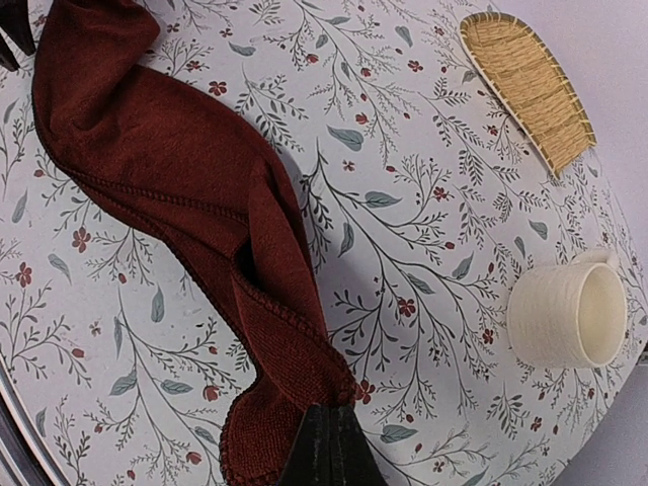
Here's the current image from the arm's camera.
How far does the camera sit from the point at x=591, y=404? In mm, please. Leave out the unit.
301

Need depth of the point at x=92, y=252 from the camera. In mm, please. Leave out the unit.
221

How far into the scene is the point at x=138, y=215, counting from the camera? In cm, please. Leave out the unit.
23

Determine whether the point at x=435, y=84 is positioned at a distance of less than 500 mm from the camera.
yes

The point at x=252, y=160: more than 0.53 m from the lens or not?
no

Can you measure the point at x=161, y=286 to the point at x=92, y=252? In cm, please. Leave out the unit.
6

